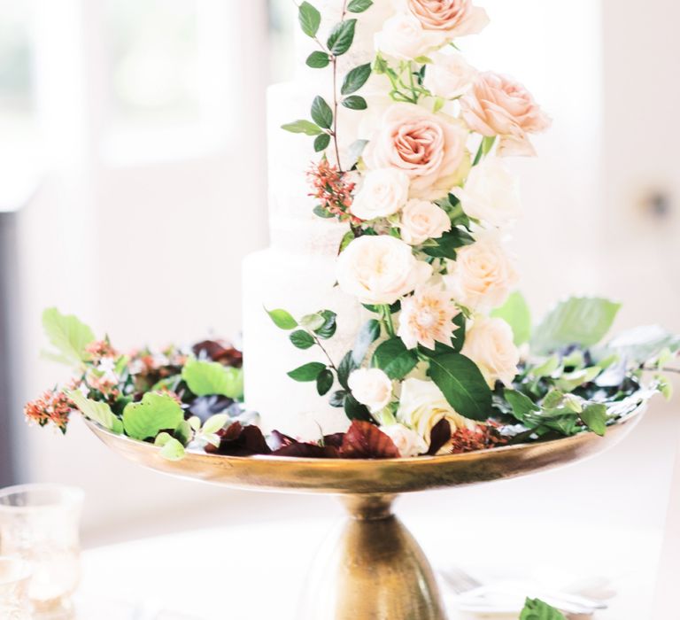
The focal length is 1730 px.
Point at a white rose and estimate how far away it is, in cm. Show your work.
Location: (379, 269)
Endpoints: (336, 268), (431, 270)
Apparent size = sqrt((431 - 336)^2 + (270 - 268)^2) = 95 px
True size: about 7.1 cm
Distance = focal length * true size / apparent size = 1730 * 7.1 / 95 = 129.3 cm
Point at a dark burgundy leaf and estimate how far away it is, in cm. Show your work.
Location: (367, 443)
Endpoints: (344, 437), (398, 451)
Apparent size = sqrt((398 - 344)^2 + (451 - 437)^2) = 56 px
True size: about 4.1 cm
Distance = focal length * true size / apparent size = 1730 * 4.1 / 56 = 126.7 cm
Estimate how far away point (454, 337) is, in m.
1.333
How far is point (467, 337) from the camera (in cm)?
135.2
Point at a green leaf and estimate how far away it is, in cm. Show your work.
Location: (575, 324)
Endpoints: (531, 343), (620, 305)
Apparent size = sqrt((620 - 531)^2 + (343 - 305)^2) = 97 px
True size: about 9.2 cm
Distance = focal length * true size / apparent size = 1730 * 9.2 / 97 = 164.1 cm
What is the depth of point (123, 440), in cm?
134.6
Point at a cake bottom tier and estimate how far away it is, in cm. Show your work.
Location: (276, 345)
Endpoints: (290, 253), (294, 436)
Apparent size = sqrt((294 - 290)^2 + (436 - 253)^2) = 183 px
True size: about 14.8 cm
Distance = focal length * true size / apparent size = 1730 * 14.8 / 183 = 139.9 cm
